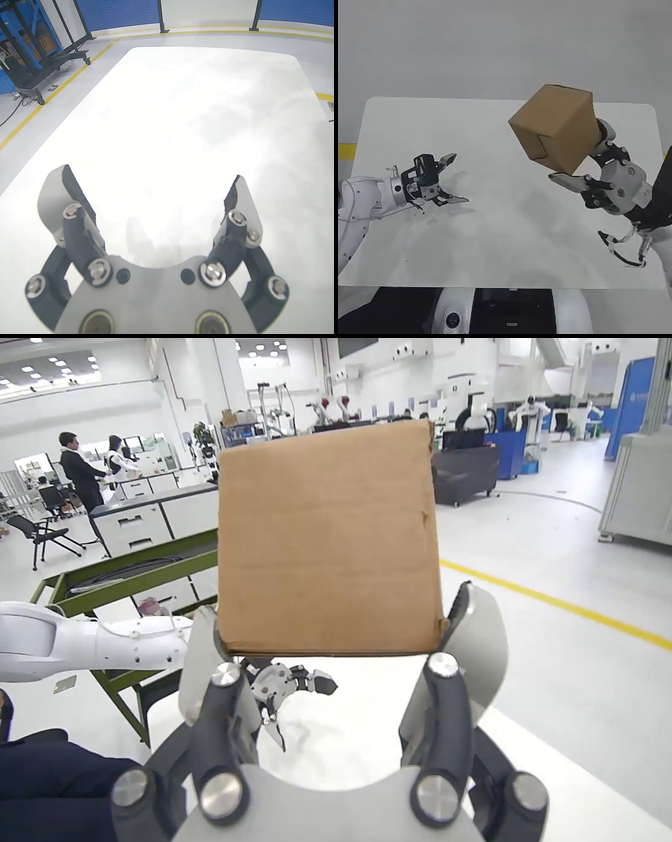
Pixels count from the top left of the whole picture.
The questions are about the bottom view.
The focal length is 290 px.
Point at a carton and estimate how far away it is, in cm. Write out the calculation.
Position in the image: (325, 538)
Edges: (317, 434), (335, 655)
Span in pixels = sqrt((335 - 317)**2 + (655 - 434)**2) = 222 px
Actual span ~ 7.8 cm
Distance = focal length * actual span / span in pixels = 290 * 7.8 / 222 = 10.2 cm
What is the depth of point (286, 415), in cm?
552.8
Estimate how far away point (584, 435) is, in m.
5.162
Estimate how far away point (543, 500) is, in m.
3.391
